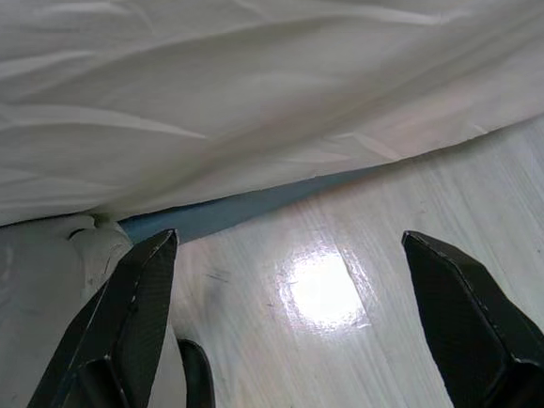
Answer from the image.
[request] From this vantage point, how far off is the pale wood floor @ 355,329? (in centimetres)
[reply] It's roughly 48.6 cm from the lens.
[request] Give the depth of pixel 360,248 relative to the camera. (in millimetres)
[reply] Roughly 508 mm from the viewpoint.
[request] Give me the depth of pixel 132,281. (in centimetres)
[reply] Looks like 8.1 cm.
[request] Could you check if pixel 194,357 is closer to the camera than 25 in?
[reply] yep
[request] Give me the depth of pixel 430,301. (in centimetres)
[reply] Depth: 9.8 cm.
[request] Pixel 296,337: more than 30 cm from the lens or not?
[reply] yep
